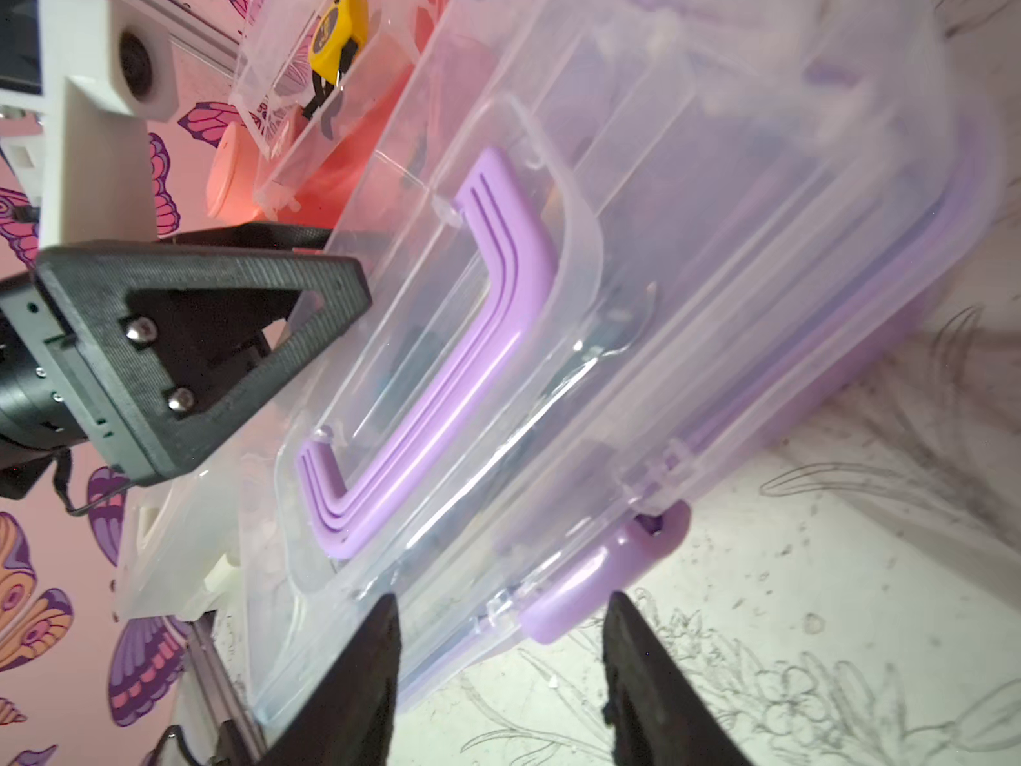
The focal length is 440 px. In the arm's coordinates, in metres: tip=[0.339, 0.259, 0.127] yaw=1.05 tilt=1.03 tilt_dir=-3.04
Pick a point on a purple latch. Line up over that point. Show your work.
Purple latch: pixel (353, 512)
Where the gripper would land: (707, 576)
Offset right in the image ~ -0.054 m
Offset up in the image ~ 0.021 m
Image right, in the arm's axes = (cos(yaw), sin(yaw)) = (cos(1.05), sin(1.05)) = (0.498, 0.867)
Image up, in the arm's axes = (-sin(yaw), cos(yaw)) = (-0.867, 0.498)
Move = offset right * image right + offset up * image up = -0.054 * (0.498, 0.867) + 0.021 * (-0.867, 0.498) = (-0.045, -0.036) m
Target = tip + move = (0.339, 0.259) + (-0.045, -0.036) = (0.294, 0.223) m
Length of the move = sqrt((-0.045)**2 + (-0.036)**2) = 0.058 m
Lined up already (within 0.02 m)? 0.058 >= 0.02, so no
